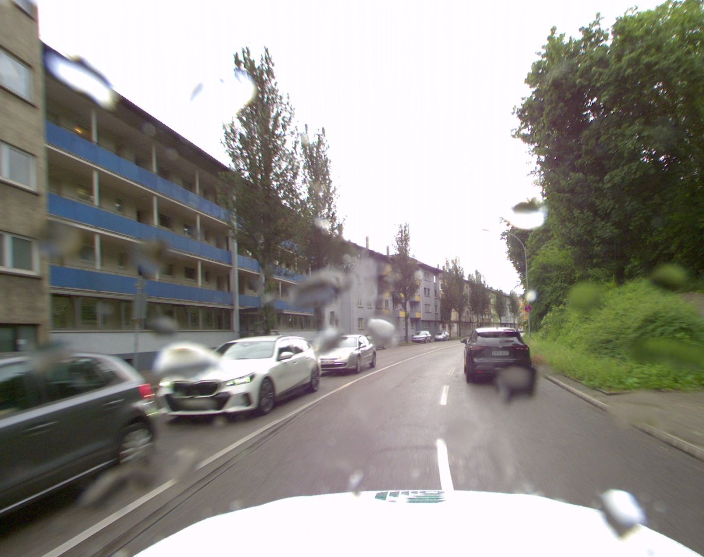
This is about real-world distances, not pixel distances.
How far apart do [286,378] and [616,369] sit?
25.0ft

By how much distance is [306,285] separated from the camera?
41.2m

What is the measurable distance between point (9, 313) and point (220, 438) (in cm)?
1103

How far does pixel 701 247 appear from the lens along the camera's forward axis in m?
24.1

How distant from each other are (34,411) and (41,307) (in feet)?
43.6

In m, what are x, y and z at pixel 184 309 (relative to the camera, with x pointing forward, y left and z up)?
(26.40, 9.62, -1.93)

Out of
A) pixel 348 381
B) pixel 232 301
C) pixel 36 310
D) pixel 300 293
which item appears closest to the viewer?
pixel 348 381

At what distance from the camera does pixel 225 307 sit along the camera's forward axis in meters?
27.9

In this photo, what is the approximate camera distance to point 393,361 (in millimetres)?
22059

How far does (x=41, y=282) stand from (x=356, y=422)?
42.8 feet

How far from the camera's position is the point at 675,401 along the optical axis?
23.2 ft

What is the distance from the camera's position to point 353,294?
51138mm

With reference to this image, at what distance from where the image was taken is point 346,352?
602 inches

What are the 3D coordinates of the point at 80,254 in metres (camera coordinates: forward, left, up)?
(20.41, 11.60, 0.87)

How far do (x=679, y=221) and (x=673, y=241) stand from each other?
4.91 m

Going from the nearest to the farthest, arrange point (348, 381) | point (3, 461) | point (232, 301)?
point (3, 461)
point (348, 381)
point (232, 301)

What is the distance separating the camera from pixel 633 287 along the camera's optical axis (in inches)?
668

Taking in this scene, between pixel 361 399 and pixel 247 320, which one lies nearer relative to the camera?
pixel 361 399

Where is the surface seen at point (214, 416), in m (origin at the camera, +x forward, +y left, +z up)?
(7.79, 2.42, -2.48)

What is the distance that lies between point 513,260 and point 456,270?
15.7 meters

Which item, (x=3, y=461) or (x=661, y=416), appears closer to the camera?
(x=3, y=461)

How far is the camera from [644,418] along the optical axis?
6032 mm
